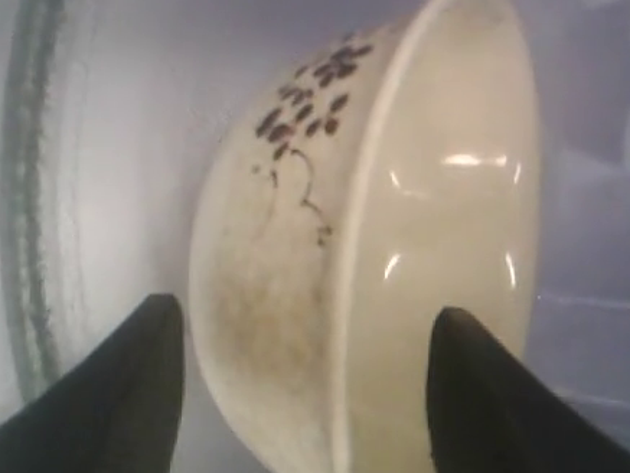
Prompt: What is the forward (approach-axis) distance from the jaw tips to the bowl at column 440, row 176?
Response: Approximately 8 cm.

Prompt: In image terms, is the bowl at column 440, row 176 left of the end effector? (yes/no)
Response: No.

